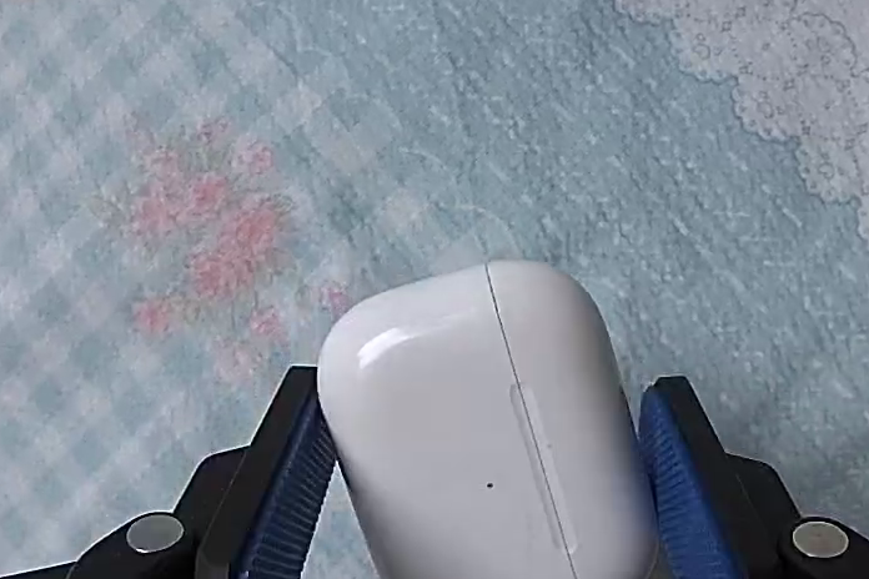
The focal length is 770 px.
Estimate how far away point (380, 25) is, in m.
0.180
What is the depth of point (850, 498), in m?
0.154
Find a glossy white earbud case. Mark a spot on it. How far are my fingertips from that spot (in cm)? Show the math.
Where the fingertips would meet: pixel (489, 401), depth ~ 13.1 cm
Glossy white earbud case: pixel (473, 393), depth ~ 9.6 cm
Forward = object depth - fingertip depth = 9.6 - 13.1 = -3.5 cm
Right of the fingertips ~ -0.2 cm
Down from the fingertips ~ -1.0 cm
Total distance = sqrt(forward**2 + right**2 + down**2) = sqrt((-3.5)**2 + (-0.2)**2 + (-1.0)**2) = 3.6 cm
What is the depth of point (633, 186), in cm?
17.0
